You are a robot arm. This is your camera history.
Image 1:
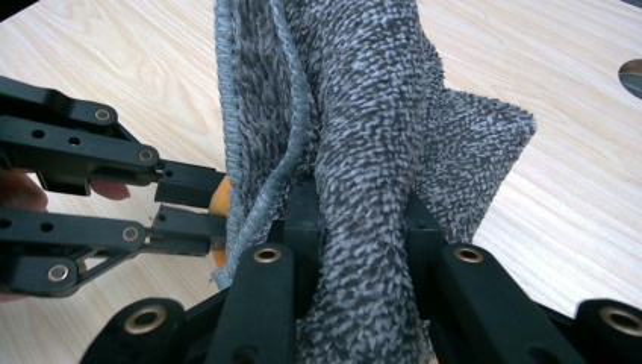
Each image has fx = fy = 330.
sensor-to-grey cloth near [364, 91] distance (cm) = 8
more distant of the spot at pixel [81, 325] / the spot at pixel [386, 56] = spot at pixel [81, 325]
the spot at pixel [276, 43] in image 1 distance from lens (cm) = 9
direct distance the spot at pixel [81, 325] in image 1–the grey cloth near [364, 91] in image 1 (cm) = 24
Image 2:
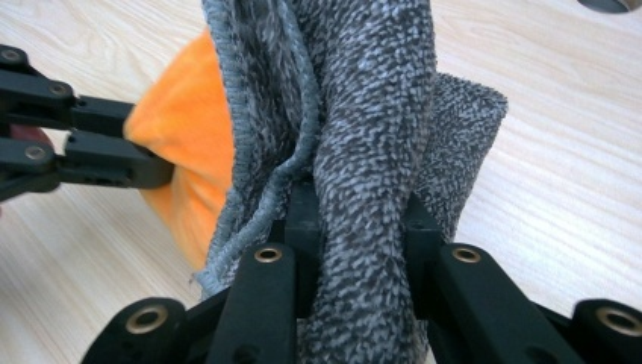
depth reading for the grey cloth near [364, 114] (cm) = 8
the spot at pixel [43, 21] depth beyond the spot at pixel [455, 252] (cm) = 27
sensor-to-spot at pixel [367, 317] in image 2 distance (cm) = 7
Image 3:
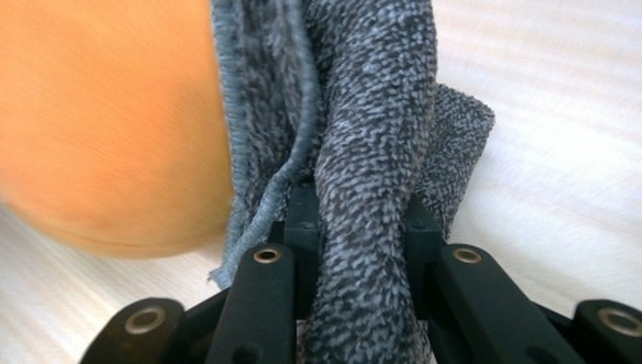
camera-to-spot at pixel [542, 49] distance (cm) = 15
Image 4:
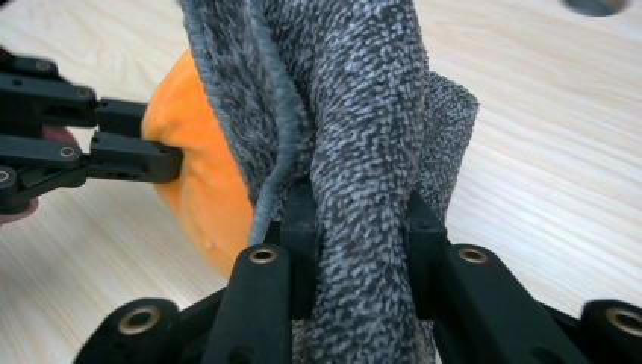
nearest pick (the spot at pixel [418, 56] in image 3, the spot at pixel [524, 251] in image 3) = spot at pixel [418, 56] in image 3
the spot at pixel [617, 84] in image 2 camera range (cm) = 23
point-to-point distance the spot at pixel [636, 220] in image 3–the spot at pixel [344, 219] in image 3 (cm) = 13
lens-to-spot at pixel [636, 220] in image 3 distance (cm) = 12
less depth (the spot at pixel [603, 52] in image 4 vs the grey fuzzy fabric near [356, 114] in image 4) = grey fuzzy fabric near [356, 114] in image 4
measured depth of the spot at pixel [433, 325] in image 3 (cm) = 7
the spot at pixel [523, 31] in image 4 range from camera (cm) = 27
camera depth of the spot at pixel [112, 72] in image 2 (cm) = 29
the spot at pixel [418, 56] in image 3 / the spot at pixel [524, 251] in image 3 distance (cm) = 10
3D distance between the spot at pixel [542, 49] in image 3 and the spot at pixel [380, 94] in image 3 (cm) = 13
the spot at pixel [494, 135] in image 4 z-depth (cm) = 23
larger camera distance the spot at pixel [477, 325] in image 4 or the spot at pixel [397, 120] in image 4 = spot at pixel [397, 120] in image 4
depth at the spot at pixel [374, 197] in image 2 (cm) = 8
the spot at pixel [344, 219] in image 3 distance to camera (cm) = 7
